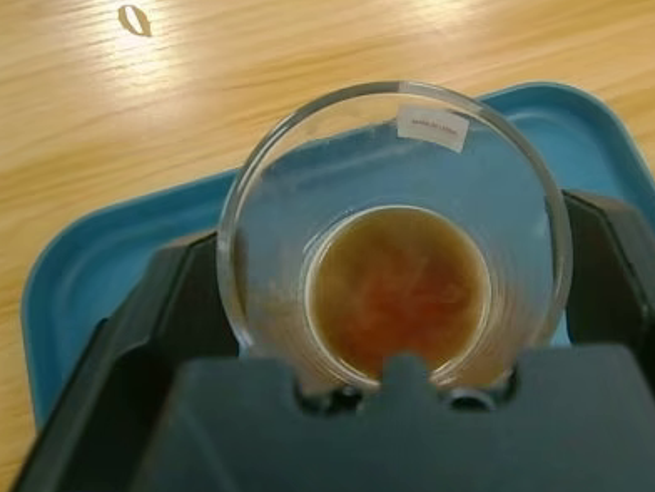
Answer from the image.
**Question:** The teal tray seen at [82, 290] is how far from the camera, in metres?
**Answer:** It's about 0.202 m away.

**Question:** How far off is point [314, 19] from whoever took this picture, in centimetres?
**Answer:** Roughly 23.6 cm.

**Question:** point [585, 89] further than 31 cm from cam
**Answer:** No

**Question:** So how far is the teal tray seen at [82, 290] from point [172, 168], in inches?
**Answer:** I get 2.3 in.

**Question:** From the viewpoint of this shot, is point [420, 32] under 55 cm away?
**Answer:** Yes

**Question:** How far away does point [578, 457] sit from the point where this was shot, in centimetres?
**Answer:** It's roughly 4.4 cm from the lens.

